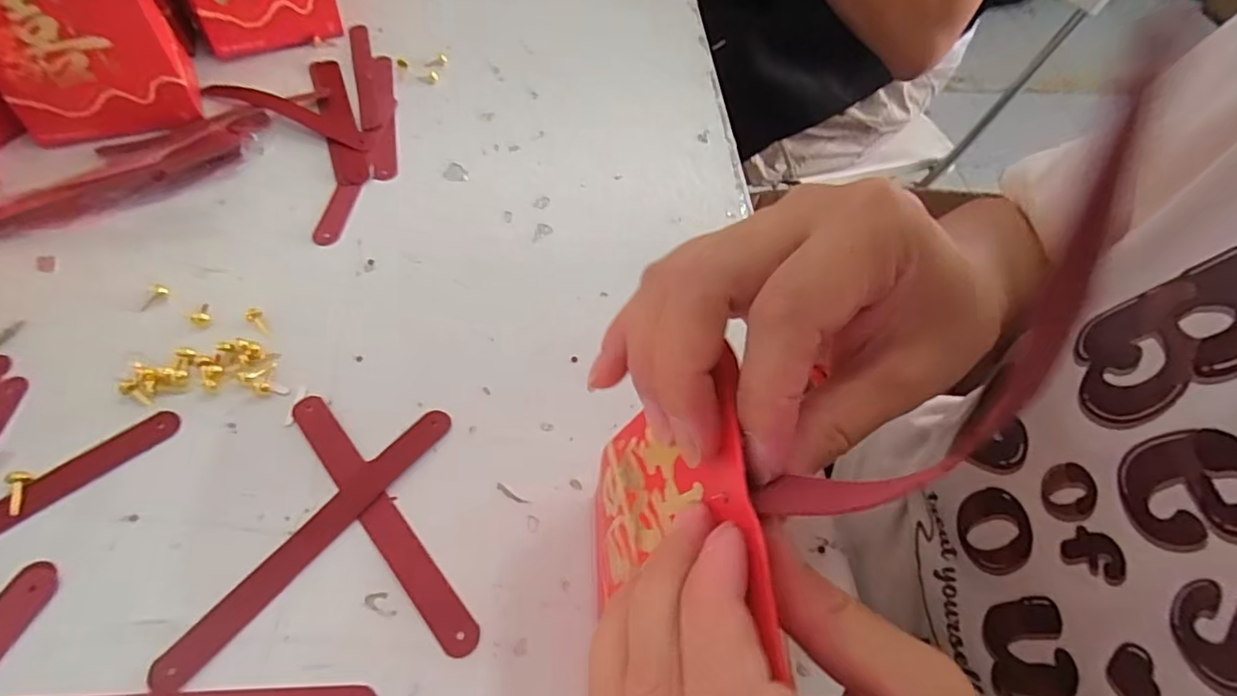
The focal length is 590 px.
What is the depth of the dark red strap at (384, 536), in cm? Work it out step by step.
Edge pixels: (301, 399), (471, 653)
True span ≈ 12.2 cm
Span in the image = √((471 − 301)² + (653 − 399)²) = 306 px
Distance from the camera = focal length × true span / span in the image = 590 × 12.2 / 306 = 23.5 cm
